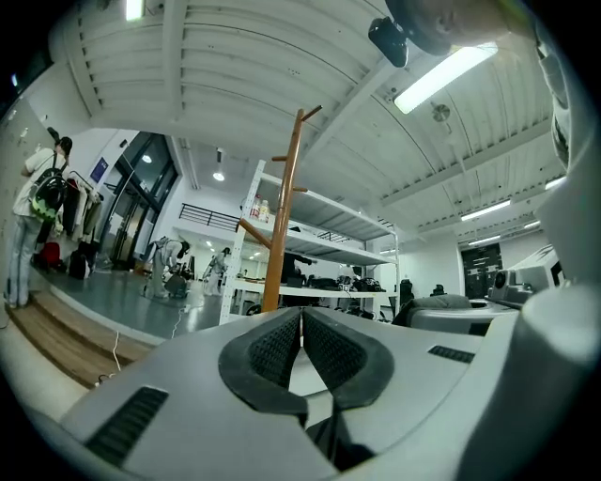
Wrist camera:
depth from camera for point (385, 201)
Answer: 264.9 cm.
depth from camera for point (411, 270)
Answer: 442.1 cm.
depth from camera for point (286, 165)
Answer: 36.0 cm.
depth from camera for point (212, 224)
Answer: 583.5 cm.
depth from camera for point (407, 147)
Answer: 148.8 cm.
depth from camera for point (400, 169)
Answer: 190.0 cm.
